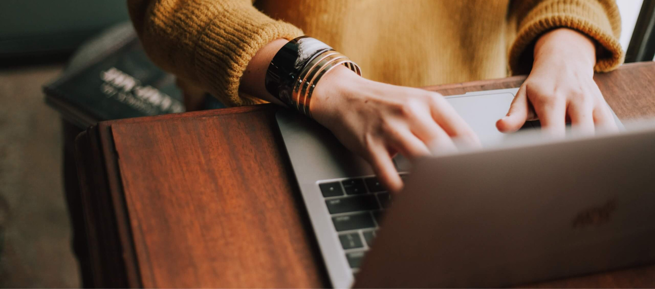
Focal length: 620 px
Need depth of the thin metal bangle @ (307, 71) from the camera. Roughly is fine. 21 in
How far does the black bracelet @ (291, 66) lie from the point of view of this shot? Roughly is fine. 21 in
Compute the depth of the keyboard key @ (352, 204) in camera coordinates. Roughly is fine. 18 in
